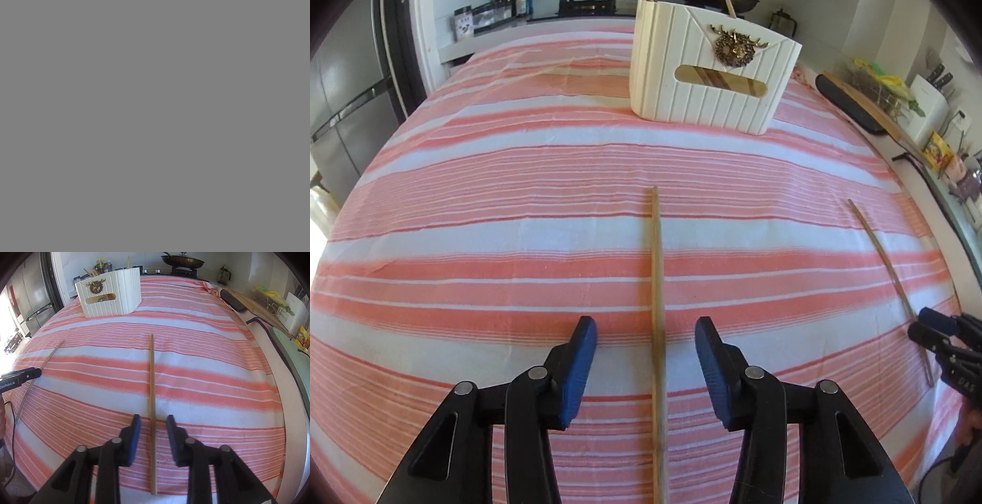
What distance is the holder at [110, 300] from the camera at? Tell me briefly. Roughly 22.1 cm from the viewpoint.
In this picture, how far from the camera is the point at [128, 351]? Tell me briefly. 18.5 cm.
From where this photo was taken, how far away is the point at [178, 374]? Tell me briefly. Looks like 15.9 cm.
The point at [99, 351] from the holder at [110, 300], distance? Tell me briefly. Somewhere around 15.2 cm.
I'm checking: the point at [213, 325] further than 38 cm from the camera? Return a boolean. False
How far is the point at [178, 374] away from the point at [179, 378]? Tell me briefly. Approximately 0.5 cm.
